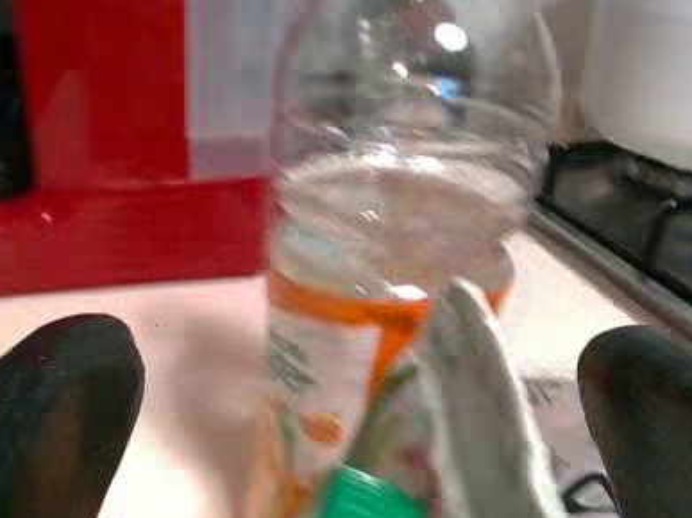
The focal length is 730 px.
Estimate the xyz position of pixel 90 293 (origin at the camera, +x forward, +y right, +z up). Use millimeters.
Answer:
(316, -113, -15)

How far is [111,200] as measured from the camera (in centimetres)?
30.4

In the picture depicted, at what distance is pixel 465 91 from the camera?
13.5 centimetres

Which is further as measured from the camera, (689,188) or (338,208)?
(689,188)

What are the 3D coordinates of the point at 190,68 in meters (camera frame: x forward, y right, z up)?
(0.293, -0.063, 0.077)

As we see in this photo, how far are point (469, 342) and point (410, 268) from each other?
47 mm

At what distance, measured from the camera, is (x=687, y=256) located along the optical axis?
1.240 feet

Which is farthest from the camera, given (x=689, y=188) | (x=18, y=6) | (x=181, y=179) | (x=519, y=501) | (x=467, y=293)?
(x=689, y=188)

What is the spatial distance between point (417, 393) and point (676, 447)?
0.036 metres

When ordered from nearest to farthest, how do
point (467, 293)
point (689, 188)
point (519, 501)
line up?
point (519, 501) → point (467, 293) → point (689, 188)

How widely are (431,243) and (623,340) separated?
2.01 inches

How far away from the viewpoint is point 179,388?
0.861 ft

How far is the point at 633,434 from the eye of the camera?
9.1 centimetres

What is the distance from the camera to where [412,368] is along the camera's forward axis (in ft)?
0.358

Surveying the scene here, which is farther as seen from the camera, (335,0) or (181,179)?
(181,179)

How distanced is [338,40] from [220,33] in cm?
17.7

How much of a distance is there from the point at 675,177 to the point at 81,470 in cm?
41.9

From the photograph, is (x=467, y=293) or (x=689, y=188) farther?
(x=689, y=188)

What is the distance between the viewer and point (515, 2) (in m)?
0.138

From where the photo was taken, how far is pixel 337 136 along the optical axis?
0.134 metres

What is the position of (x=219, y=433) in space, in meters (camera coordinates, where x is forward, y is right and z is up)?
(0.243, -0.043, -0.059)

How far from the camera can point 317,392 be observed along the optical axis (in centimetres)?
15.6

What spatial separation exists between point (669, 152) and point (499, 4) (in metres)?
0.309
